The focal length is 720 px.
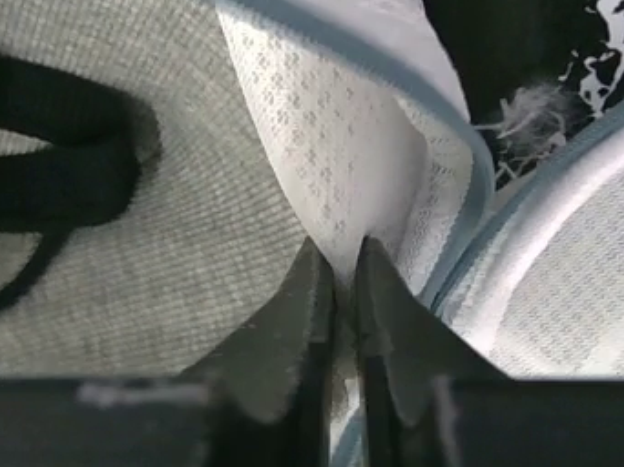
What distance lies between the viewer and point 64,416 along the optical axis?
0.114 feet

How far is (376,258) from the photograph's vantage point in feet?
0.412

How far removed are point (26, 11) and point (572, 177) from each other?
0.408 feet

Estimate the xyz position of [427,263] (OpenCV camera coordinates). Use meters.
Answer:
(0.024, 0.006, 0.148)

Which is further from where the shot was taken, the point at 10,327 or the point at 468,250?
the point at 10,327

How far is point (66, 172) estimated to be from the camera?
164 millimetres

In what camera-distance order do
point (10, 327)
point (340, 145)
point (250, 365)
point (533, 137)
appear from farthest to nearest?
point (10, 327), point (533, 137), point (340, 145), point (250, 365)

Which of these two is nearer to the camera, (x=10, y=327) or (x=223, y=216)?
(x=223, y=216)

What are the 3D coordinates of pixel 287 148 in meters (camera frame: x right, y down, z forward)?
(-0.005, -0.016, 0.138)

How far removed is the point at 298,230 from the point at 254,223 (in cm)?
1.1

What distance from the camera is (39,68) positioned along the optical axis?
6.40 inches

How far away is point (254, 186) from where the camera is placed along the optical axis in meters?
0.162

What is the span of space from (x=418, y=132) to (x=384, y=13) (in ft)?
0.098

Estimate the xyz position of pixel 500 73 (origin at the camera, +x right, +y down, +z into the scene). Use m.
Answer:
(0.041, -0.035, 0.151)

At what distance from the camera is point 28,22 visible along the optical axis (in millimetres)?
159

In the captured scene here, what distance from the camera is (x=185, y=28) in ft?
0.501

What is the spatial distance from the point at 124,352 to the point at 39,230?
3.8 cm

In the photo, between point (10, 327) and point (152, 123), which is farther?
point (10, 327)

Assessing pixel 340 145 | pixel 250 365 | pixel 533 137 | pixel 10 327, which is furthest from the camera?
pixel 10 327

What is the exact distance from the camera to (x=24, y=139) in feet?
0.560

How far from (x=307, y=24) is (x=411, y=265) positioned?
0.206 feet

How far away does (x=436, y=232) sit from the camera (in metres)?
0.144

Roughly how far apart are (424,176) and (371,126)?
1.5cm
